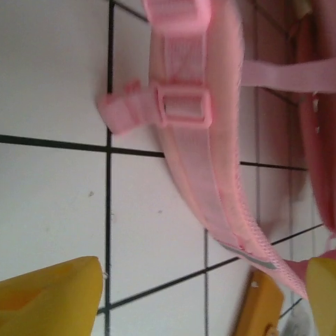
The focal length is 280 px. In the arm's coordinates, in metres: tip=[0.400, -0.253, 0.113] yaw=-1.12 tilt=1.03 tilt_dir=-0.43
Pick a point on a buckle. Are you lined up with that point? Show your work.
Buckle: at (183, 105)
Where the gripper would land, going straight down: (64, 243)
Error right in the image: about 0.027 m
Error up in the image: about 0.074 m
Image right, in the arm's axes = (cos(yaw), sin(yaw)) = (cos(-1.12), sin(-1.12)) = (0.436, -0.900)
Image up, in the arm's axes = (-sin(yaw), cos(yaw)) = (0.900, 0.436)
Move = error right * image right + error up * image up = 0.027 * (0.436, -0.900) + 0.074 * (0.900, 0.436) = (0.078, 0.008) m
Target = tip + move = (0.400, -0.253) + (0.078, 0.008) = (0.478, -0.245) m
Distance to move = sqrt(0.078^2 + 0.008^2) = 0.078 m
Lined up (within 0.02 m)? 0.078 >= 0.02, so no
